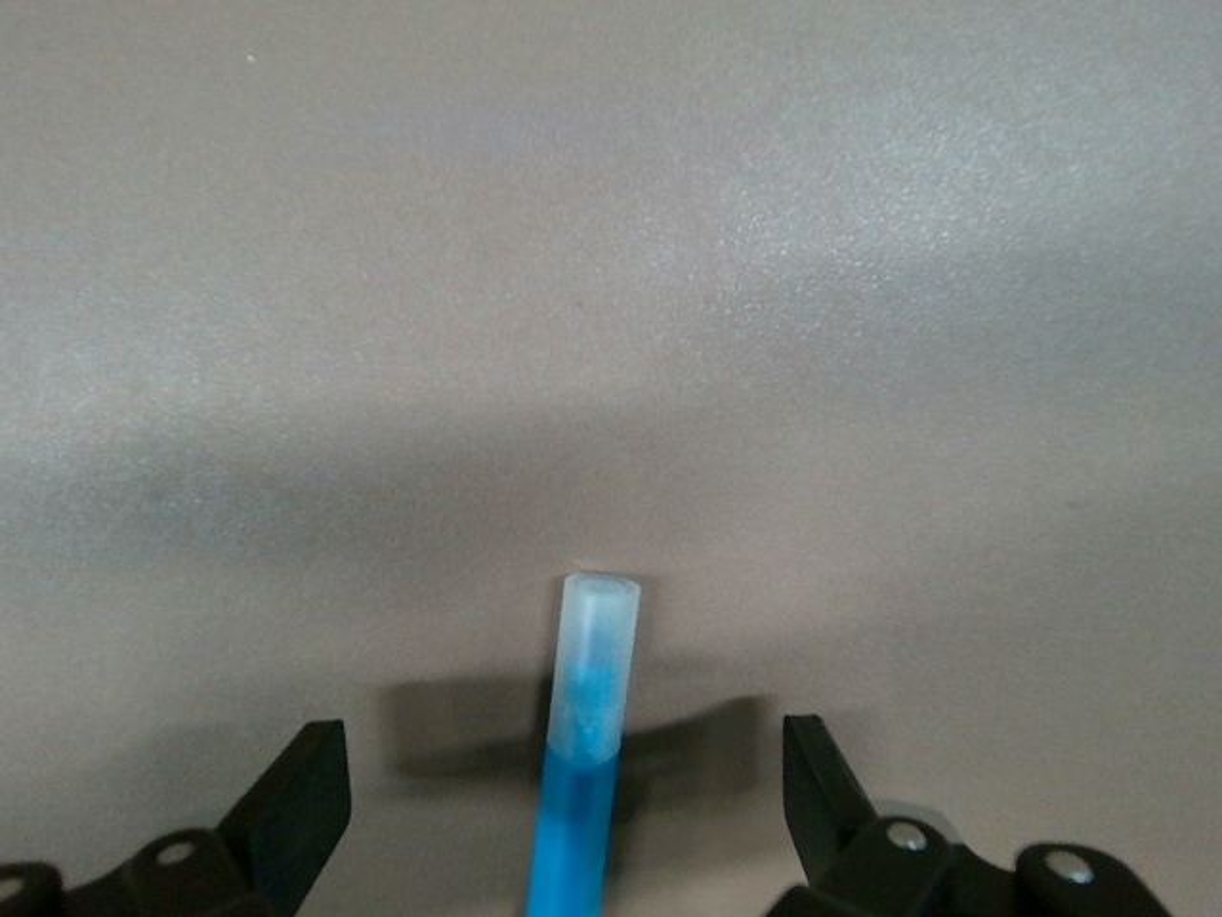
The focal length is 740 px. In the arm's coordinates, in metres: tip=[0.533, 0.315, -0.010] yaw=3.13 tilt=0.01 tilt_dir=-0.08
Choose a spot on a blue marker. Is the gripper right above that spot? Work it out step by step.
Blue marker: at (589, 736)
Going straight down, the gripper lands at: (566, 730)
Gap right in the picture ≈ 0.006 m
Gap up in the picture ≈ 0.005 m
Picture right, in the arm's axes = (cos(yaw), sin(yaw)) = (cos(3.13), sin(3.13)) = (-1.000, 0.012)
Picture up, in the arm's axes = (-sin(yaw), cos(yaw)) = (-0.012, -1.000)
Move = gap right · picture right + gap up · picture up = 0.006 · (-1.000, 0.012) + 0.005 · (-0.012, -1.000) = (-0.006, -0.005) m
Target = tip + move = (0.533, 0.315) + (-0.006, -0.005) = (0.527, 0.310) m
Distance to move = √((-0.006)² + (-0.005)²) = 0.008 m
Lined up (within 0.02 m)? 0.008 < 0.02, so yes
